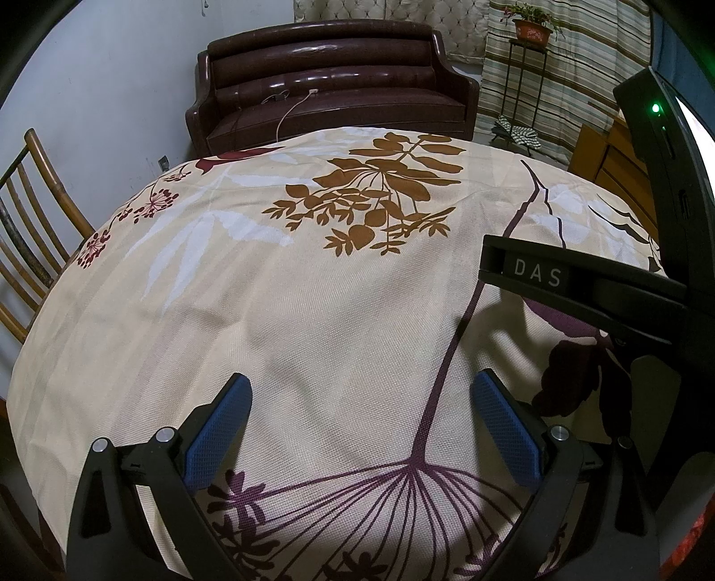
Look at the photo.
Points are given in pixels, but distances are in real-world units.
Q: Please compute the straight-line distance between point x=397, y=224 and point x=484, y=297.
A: About 0.073 metres apart.
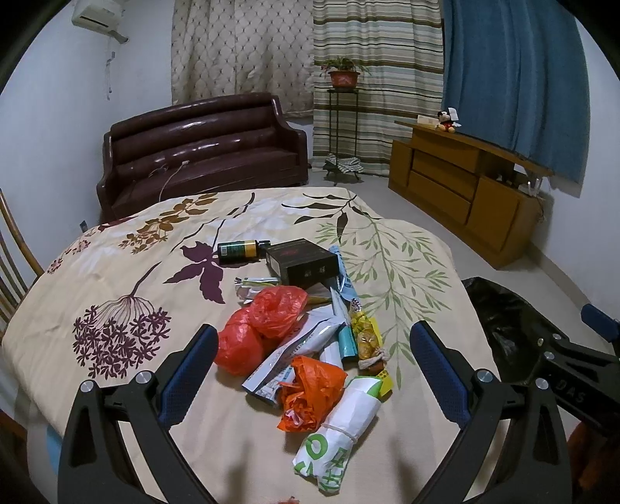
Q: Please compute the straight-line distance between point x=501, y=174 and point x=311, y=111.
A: About 2.063 metres apart.
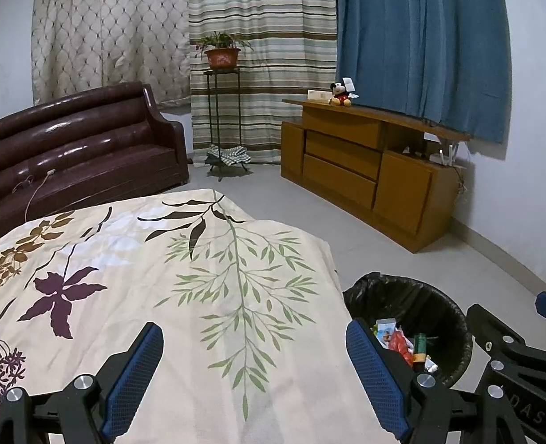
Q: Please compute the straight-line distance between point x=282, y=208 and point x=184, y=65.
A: About 1.807 metres apart.
